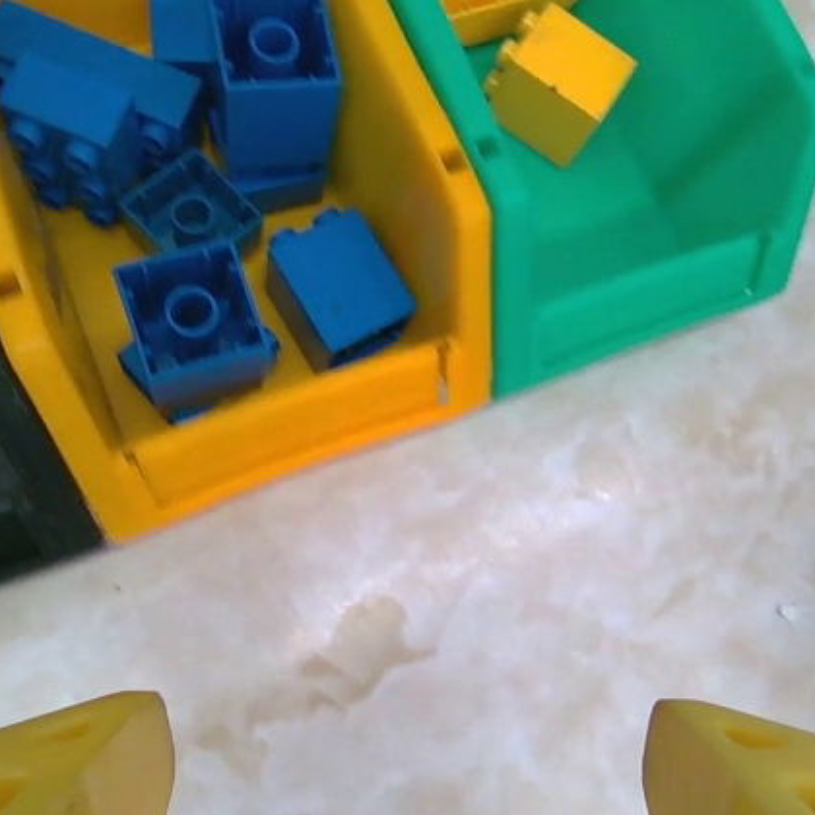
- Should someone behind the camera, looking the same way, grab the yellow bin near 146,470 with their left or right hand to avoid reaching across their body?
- Left.
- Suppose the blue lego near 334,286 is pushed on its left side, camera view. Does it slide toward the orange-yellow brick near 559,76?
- Yes.
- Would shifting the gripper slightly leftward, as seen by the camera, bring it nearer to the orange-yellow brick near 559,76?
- No.
